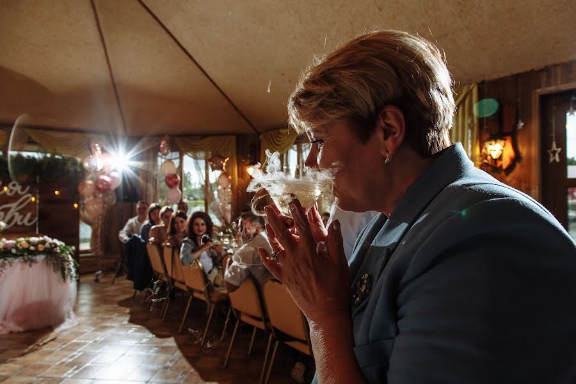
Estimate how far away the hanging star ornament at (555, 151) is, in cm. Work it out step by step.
Edges: (554, 139), (550, 163)
True span ≈ 29.6 cm
Span in the image = √((554 − 550)² + (163 − 139)²) = 24 px
Focal length ≈ 370 px
Depth = focal length × true span ÷ span in the image = 370 × 29.6 ÷ 24 = 456.3 cm
